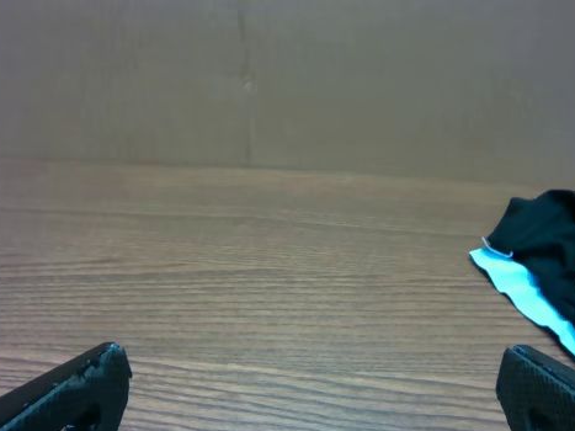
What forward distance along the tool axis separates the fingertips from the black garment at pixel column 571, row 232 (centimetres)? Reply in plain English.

To be level with the black garment at pixel column 571, row 232, the gripper must still advance 27.6 centimetres.

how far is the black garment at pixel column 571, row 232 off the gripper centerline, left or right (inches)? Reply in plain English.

The lateral move that lines the hand up with the black garment at pixel column 571, row 232 is 9.8 inches to the right.

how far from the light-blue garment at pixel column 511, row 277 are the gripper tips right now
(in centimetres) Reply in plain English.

The light-blue garment at pixel column 511, row 277 sits 35.8 centimetres from the gripper's fingertips.

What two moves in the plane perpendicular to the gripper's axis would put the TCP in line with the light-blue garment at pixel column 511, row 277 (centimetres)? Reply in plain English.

To line the gripper up with the light-blue garment at pixel column 511, row 277 in its own frame, it should move 19.4 centimetres to the right and 14.4 centimetres down.

